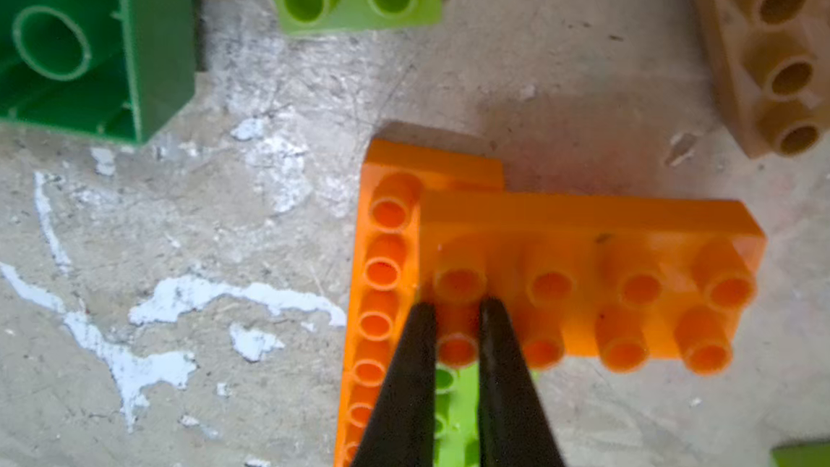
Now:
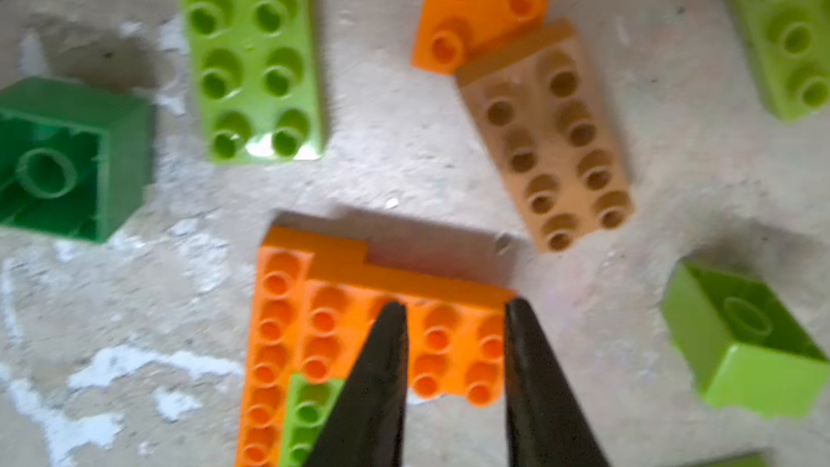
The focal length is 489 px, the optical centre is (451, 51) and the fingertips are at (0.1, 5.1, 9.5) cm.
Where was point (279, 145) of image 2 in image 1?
out of view
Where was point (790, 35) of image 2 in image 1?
out of view
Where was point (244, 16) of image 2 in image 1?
out of view
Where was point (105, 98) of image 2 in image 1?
out of view
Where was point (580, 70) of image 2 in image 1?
out of view
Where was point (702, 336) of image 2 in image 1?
out of view
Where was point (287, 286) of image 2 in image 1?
[402, 217]
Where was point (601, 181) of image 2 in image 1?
out of view
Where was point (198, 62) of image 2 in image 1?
out of view
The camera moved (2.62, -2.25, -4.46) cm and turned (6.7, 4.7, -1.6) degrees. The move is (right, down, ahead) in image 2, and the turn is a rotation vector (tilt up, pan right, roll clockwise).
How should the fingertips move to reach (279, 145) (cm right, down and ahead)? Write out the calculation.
Same point in image 1: out of view, so can't triangulate
Estimated depth: about 13.1 cm
Right of the camera = (x - centre x) * depth / focal length = (279 - 451) * 13.1 / 489 = -4.6 cm
Down from the camera = (y - centre y) * depth / focal length = (145 - 51) * 13.1 / 489 = 2.5 cm
Offset = (right, down, depth) - fingertips = (-4.6, 2.5, 13.1) - (0.1, 5.1, 9.5) = (-4.7, -2.6, 3.6) cm
Between the fingers? no
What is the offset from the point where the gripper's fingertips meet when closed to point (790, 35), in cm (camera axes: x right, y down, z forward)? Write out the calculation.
Same point in image 1: out of view, so can't triangulate
Estimated depth: about 13.0 cm
Right of the camera = (x - centre x) * depth / focal length = (790 - 451) * 13.0 / 489 = 9.0 cm
Down from the camera = (y - centre y) * depth / focal length = (35 - 51) * 13.0 / 489 = -0.4 cm
Offset = (right, down, depth) - fingertips = (9.0, -0.4, 13.0) - (0.1, 5.1, 9.5) = (8.9, -5.5, 3.5) cm
Between the fingers? no
